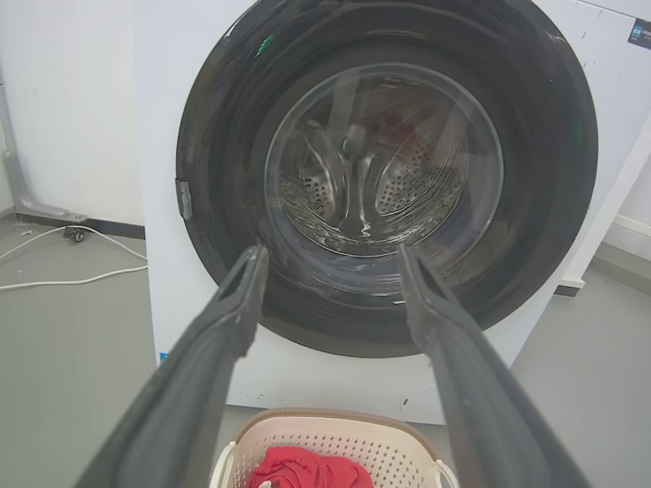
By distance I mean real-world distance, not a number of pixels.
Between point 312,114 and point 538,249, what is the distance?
0.338 meters

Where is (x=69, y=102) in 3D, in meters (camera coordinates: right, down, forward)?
(-0.725, -0.403, 0.932)

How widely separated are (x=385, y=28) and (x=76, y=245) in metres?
1.155

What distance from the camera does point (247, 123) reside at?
377 mm

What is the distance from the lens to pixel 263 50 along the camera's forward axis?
332mm

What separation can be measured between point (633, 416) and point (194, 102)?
1161 mm

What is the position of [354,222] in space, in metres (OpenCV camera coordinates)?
(0.045, -0.033, 0.510)

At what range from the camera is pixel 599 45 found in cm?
34.2

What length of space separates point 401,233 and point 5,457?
735mm

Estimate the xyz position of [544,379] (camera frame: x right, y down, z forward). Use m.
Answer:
(0.579, 0.360, 0.852)

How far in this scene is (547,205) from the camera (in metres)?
0.394

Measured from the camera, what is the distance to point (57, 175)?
104.3 cm

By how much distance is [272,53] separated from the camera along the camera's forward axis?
33.5 centimetres

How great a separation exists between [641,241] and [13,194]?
8.298ft

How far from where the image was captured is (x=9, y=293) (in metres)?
0.849

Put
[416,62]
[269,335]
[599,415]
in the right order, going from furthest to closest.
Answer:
[599,415] > [269,335] > [416,62]

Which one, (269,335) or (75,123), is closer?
(269,335)

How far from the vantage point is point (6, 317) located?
781 millimetres

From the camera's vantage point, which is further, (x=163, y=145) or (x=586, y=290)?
(x=586, y=290)

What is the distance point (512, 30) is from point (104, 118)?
1.056 meters

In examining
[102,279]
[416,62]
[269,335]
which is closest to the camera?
[416,62]

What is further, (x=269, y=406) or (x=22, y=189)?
(x=22, y=189)

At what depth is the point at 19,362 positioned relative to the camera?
686mm
